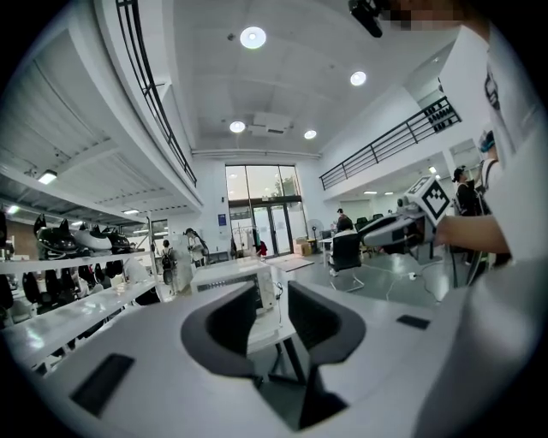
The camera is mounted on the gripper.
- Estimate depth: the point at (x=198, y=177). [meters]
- Approximately 4.495m.
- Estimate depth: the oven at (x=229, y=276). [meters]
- Approximately 0.587m.
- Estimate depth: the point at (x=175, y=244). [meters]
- Approximately 3.556m.
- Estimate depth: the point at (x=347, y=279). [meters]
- Approximately 2.164m.
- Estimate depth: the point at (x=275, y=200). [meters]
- Approximately 5.553m.
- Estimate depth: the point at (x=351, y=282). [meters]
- Approximately 1.981m.
